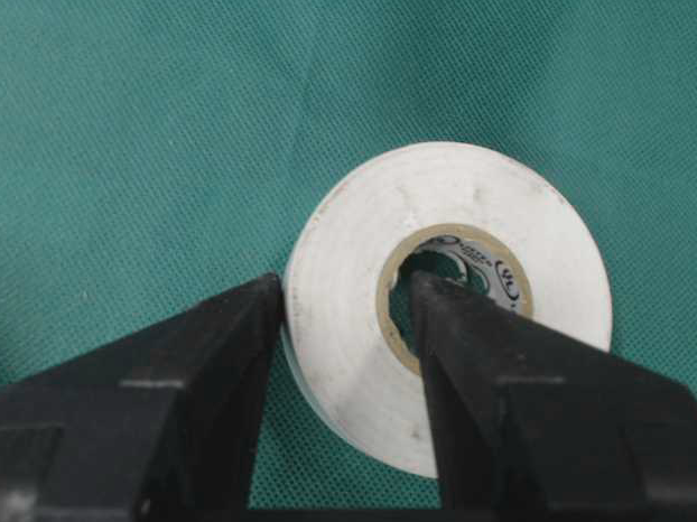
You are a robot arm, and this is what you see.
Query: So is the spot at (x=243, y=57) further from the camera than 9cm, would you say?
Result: Yes.
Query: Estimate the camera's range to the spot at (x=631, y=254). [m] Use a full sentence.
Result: The spot at (x=631, y=254) is at a depth of 0.192m.
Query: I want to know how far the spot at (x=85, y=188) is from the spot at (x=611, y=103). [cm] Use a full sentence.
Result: Taking depth into account, the spot at (x=85, y=188) and the spot at (x=611, y=103) are 13.7cm apart.
